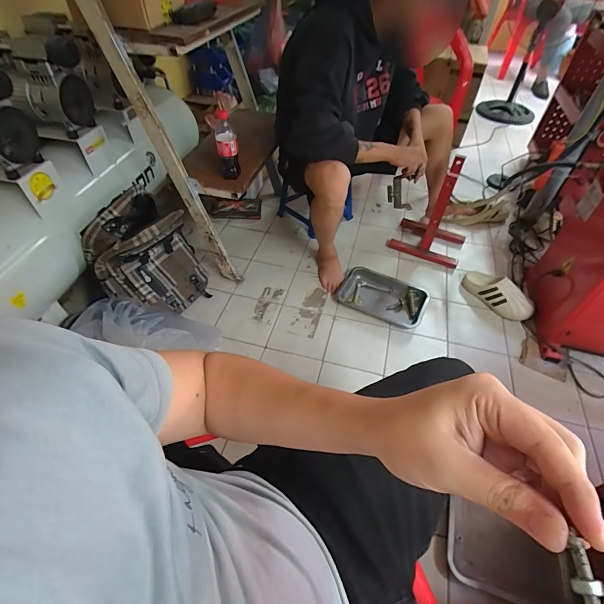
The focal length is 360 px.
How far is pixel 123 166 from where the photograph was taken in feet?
3.771

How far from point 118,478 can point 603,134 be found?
1802 millimetres

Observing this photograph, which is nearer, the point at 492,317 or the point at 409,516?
the point at 409,516

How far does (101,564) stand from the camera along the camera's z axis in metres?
0.174

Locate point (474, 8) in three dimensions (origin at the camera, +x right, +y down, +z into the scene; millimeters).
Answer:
(881, -1497, 1814)

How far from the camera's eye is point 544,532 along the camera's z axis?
152 mm

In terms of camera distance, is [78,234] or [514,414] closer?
[514,414]

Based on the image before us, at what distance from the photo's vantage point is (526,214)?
1.555 metres

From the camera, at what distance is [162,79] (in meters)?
1.263

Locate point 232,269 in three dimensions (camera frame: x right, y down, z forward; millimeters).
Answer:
(-255, -121, 1311)

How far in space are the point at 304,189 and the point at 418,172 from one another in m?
0.400

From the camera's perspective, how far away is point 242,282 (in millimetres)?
1328

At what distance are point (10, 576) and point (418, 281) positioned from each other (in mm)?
1387

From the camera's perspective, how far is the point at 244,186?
42.19 inches

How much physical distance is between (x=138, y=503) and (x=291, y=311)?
1070 mm

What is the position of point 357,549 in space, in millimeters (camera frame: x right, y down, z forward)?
(61, 272, 391)

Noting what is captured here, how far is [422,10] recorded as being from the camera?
1.008 meters

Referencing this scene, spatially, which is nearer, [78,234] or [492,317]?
[78,234]

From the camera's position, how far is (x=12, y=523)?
160 mm

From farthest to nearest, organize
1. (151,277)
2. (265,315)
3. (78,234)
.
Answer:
(265,315) > (151,277) > (78,234)

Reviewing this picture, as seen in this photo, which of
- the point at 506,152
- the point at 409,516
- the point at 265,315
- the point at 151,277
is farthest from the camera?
the point at 506,152

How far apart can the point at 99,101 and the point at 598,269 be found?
64.33 inches

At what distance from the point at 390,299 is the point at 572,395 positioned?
0.620 m
